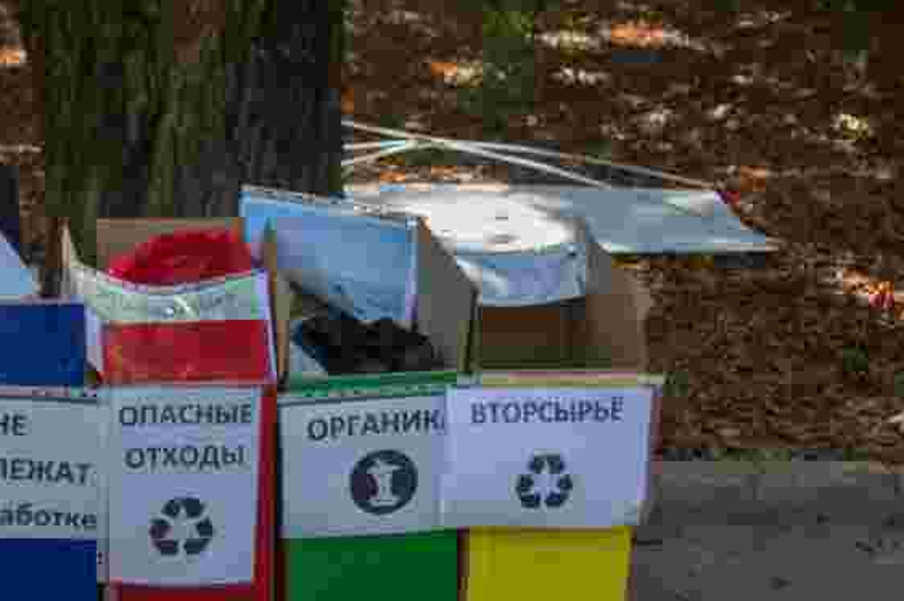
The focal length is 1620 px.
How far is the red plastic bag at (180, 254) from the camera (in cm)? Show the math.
Opposite edges: (108, 269), (251, 251)
Physical span ≈ 35.2 cm
Apparent span = sqrt((251 - 108)^2 + (269 - 251)^2) = 144 px
Distance = focal length * physical span / apparent span = 1620 * 35.2 / 144 = 396.0 cm
